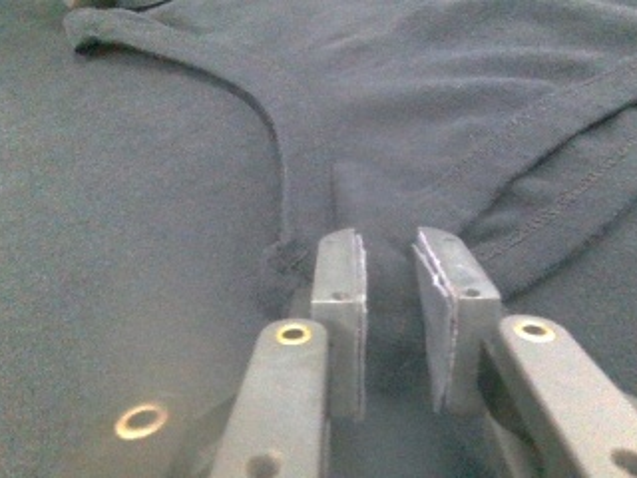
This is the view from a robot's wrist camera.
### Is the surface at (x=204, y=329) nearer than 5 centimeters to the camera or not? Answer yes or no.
no

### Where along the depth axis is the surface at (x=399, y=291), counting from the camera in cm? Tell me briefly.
10 centimeters, roughly.

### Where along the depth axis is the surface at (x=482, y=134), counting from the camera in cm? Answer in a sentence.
I'd say 13 centimeters.

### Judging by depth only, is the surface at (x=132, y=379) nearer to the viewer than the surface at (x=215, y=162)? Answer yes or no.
yes

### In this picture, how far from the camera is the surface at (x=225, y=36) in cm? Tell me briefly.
Somewhere near 20 centimeters.

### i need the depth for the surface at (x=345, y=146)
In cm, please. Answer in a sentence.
I'd say 15 centimeters.

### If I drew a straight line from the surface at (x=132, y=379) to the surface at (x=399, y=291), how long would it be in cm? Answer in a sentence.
It comes to 7 centimeters.

